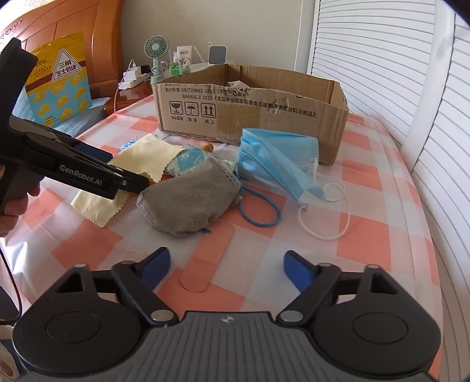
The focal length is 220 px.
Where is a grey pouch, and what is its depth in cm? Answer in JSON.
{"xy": [178, 206], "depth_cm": 17.1}
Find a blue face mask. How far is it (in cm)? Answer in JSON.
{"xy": [278, 159], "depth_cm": 16.4}
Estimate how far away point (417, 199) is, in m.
0.207
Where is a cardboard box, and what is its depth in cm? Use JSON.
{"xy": [196, 105], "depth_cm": 25.4}
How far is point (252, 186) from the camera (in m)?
0.217
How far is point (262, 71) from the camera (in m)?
0.404
